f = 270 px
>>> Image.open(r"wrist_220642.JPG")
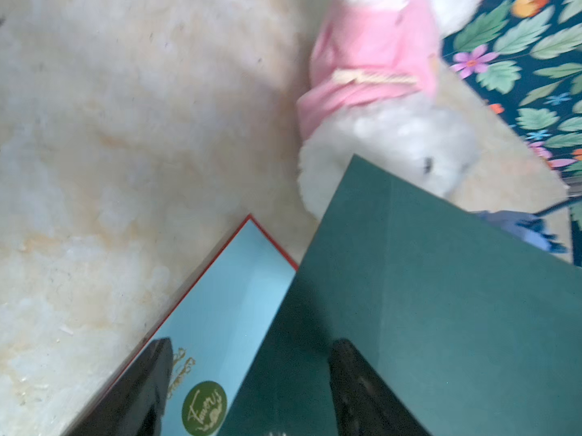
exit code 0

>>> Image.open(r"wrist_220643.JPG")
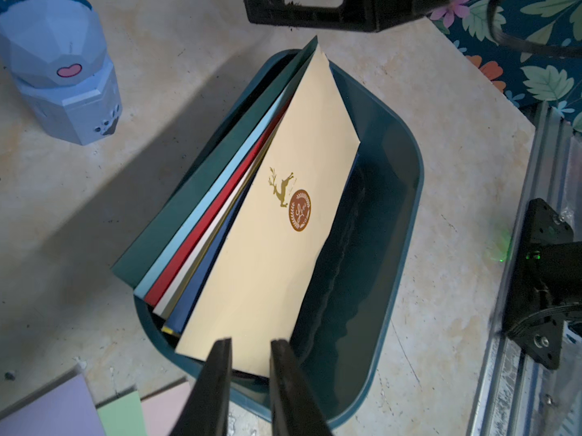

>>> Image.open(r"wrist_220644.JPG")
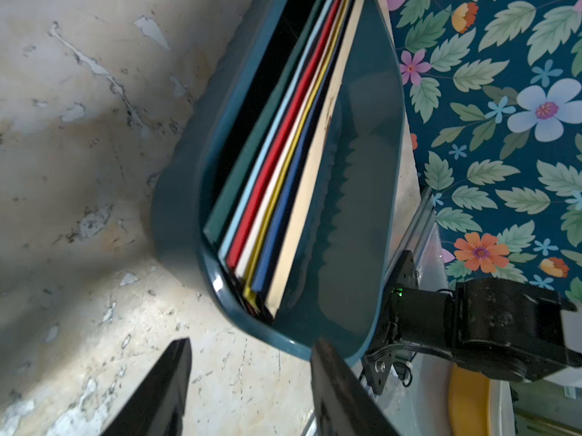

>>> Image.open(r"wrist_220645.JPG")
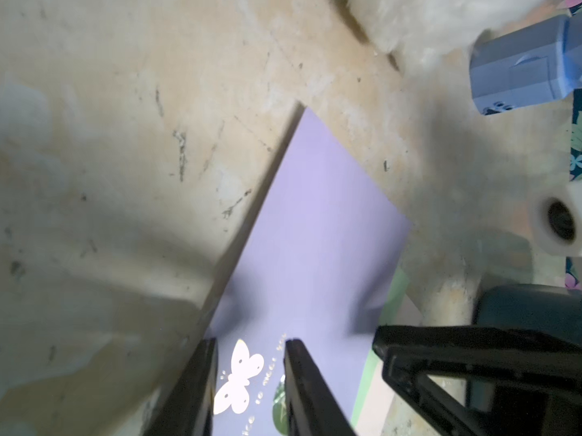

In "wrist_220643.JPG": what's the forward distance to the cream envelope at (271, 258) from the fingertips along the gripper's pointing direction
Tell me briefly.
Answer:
The cream envelope at (271, 258): 3.2 inches.
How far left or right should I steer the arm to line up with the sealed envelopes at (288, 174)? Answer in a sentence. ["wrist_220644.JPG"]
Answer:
It's 0.5 inches to the right.
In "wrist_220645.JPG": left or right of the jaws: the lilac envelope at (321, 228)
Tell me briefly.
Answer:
Right, that's it.
